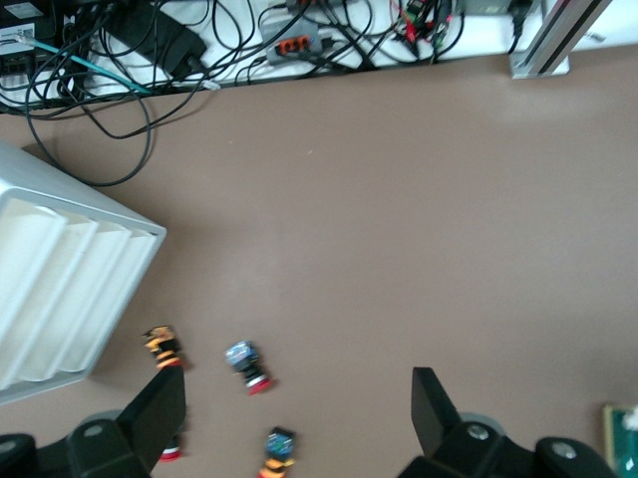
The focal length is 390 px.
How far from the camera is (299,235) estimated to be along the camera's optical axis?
2.009ft

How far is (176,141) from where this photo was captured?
662 mm

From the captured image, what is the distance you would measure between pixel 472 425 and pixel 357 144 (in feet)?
1.796

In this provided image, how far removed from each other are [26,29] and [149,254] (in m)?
0.461

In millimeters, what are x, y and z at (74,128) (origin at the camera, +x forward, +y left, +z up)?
(696, 450, 208)

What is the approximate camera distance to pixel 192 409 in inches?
23.86

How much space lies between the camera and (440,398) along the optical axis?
12.4cm

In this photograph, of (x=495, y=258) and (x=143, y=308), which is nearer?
(x=495, y=258)

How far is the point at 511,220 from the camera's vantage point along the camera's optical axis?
569 mm

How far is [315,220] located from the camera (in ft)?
2.005

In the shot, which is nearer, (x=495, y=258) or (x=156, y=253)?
(x=495, y=258)

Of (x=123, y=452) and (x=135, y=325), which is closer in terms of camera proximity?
(x=123, y=452)

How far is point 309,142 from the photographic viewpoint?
2.056 ft

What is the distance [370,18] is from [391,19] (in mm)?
34

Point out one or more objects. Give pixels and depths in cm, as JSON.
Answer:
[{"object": "red-capped push buttons", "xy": [250, 362], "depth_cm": 58.0}]

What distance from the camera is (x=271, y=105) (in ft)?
2.110

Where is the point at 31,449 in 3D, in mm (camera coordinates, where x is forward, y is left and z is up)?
(98, 74, -53)

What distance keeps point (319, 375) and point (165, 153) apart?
1.476 feet
